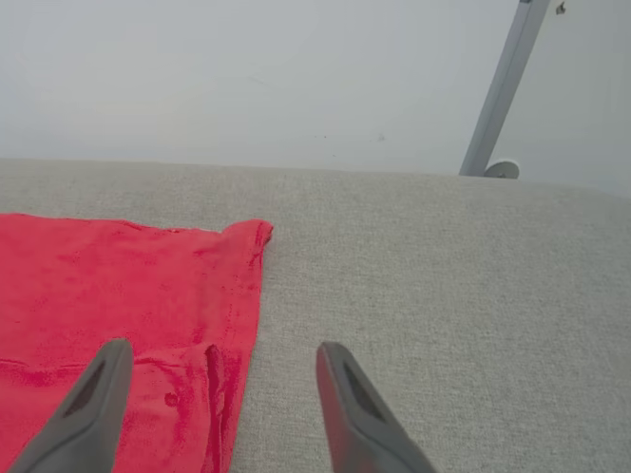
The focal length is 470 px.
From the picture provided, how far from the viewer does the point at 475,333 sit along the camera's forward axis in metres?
0.297

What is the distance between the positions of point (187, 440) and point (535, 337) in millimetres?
211

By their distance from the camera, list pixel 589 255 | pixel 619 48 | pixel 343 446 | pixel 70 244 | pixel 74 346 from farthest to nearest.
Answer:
1. pixel 619 48
2. pixel 589 255
3. pixel 70 244
4. pixel 74 346
5. pixel 343 446

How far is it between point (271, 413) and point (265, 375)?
0.022 metres

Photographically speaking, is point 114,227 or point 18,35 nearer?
point 114,227

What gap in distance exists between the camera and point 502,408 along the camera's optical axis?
25.8cm

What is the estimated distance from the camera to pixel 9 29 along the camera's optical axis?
0.473 m

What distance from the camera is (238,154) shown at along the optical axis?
0.590 m

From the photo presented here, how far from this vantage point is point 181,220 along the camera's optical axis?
341 millimetres

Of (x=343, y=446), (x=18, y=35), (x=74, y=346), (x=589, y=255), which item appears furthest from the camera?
(x=18, y=35)

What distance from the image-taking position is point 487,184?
0.450 meters

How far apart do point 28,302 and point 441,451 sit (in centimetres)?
24.3

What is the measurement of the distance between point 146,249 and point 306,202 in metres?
0.138

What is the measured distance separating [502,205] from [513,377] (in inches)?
7.23

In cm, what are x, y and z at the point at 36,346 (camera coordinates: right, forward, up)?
(-15.5, 23.4, -6.1)

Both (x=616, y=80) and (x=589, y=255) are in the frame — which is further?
(x=616, y=80)

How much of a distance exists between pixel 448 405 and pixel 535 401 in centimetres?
4.8

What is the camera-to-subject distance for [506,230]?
0.389m

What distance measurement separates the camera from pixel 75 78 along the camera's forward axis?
0.512 meters

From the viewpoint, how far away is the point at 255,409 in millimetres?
232

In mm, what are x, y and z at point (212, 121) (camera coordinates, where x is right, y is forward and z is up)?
(-124, 562, 139)

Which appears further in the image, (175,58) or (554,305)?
(175,58)

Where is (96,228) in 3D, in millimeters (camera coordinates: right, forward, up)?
(-154, 310, 7)
